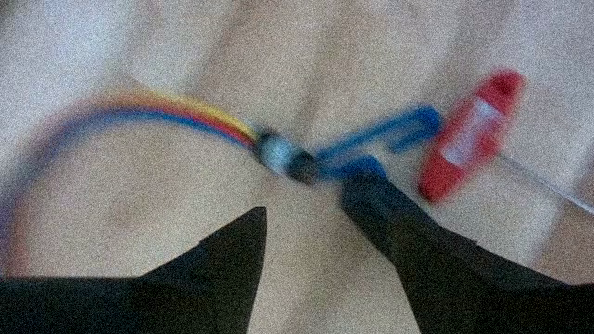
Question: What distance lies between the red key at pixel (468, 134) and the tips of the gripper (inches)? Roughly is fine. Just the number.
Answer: 4

